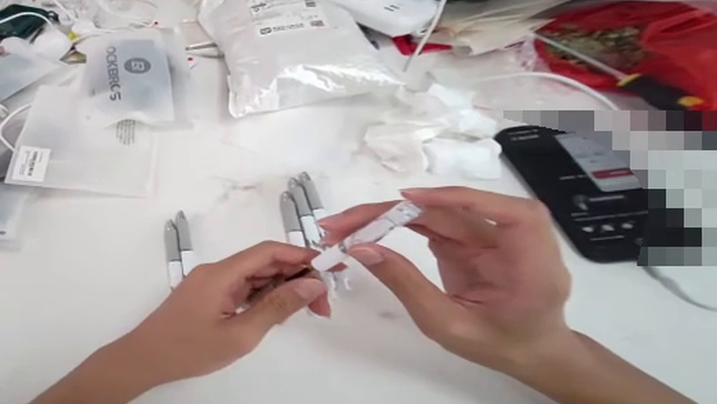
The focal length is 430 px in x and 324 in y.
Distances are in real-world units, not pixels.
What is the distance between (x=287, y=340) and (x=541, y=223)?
186mm

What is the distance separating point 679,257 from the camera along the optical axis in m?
0.495

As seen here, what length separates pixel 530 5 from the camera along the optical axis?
57.0 cm

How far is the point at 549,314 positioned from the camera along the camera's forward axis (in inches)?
10.78

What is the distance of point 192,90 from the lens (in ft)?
1.523

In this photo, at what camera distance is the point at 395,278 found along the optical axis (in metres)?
0.266

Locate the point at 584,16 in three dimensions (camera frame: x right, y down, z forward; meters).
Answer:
(0.203, -0.250, 0.579)

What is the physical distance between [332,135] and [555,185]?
0.616 ft

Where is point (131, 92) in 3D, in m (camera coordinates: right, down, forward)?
(-0.227, -0.158, 0.414)

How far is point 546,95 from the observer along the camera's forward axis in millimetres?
549

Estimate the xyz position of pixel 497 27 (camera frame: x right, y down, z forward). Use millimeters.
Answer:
(128, -242, 558)

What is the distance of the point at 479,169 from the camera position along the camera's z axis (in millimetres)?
482

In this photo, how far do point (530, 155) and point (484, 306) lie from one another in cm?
26.5

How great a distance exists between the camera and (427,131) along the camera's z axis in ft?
1.513

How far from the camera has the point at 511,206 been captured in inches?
9.68
